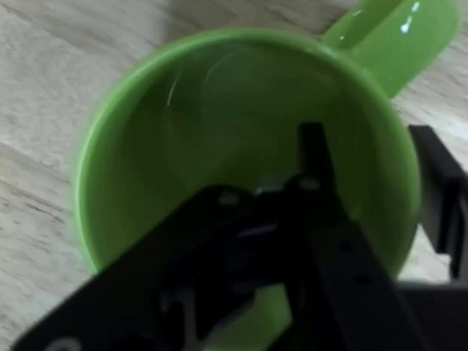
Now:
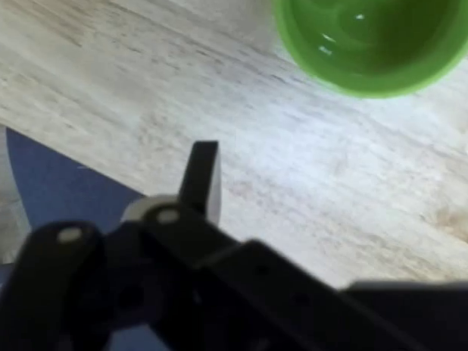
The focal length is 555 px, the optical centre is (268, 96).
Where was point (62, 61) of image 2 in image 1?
out of view
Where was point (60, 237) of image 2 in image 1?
on the gripper
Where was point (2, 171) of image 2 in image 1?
out of view
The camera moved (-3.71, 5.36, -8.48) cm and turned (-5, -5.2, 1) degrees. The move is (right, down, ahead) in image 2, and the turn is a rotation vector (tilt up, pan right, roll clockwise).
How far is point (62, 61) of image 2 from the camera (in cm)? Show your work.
Same point in image 1: out of view, so can't triangulate
Depth ≈ 34.2 cm
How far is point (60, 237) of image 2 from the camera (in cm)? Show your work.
Same point in image 1: it moves with the camera, so can't triangulate
Depth ≈ 10.5 cm
